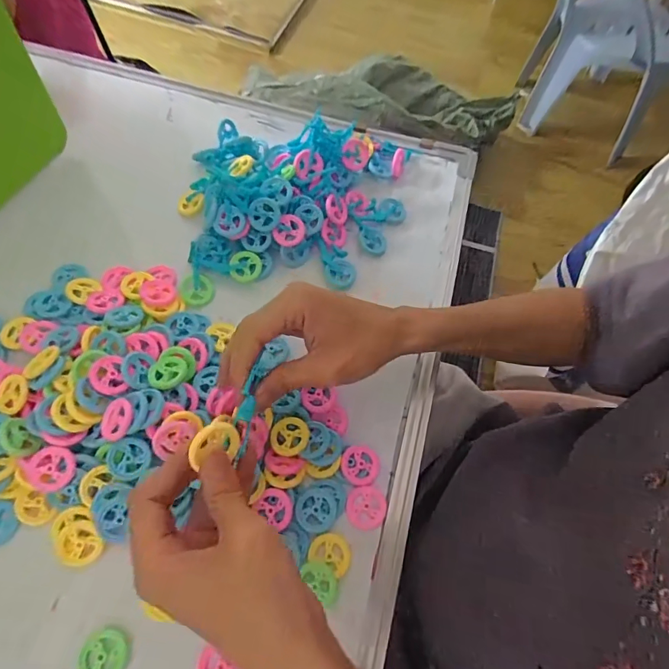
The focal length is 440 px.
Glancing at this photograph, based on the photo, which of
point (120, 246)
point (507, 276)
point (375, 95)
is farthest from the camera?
point (507, 276)

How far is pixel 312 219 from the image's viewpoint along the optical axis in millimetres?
421

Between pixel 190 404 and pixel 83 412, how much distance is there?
0.07 m

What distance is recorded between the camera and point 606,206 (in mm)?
1172

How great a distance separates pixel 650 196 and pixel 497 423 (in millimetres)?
303

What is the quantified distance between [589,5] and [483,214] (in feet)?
2.18

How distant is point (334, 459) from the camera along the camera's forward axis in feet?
1.10

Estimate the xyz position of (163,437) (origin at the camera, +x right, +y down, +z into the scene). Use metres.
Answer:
(-0.121, 0.073, 0.312)

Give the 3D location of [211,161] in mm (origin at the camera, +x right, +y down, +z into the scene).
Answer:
(-133, -186, 475)

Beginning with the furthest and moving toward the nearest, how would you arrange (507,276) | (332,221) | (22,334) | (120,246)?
(507,276) > (120,246) > (332,221) > (22,334)

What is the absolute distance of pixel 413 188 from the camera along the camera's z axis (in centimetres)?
49.2

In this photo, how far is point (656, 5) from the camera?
134.5 cm

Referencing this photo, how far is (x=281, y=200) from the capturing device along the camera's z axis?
0.41 meters

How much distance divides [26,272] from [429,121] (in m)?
0.91

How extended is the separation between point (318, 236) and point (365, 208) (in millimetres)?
70

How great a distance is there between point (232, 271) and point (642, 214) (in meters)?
0.45

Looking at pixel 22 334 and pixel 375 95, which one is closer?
pixel 22 334

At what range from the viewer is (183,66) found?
1.33 m

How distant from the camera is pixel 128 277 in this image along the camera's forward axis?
1.308 ft

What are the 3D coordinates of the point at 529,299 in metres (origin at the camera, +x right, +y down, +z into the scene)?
(0.167, -0.030, 0.378)

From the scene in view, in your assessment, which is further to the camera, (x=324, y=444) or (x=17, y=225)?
(x=17, y=225)

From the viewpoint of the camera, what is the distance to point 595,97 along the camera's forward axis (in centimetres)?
142.3

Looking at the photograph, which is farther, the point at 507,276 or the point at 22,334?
the point at 507,276
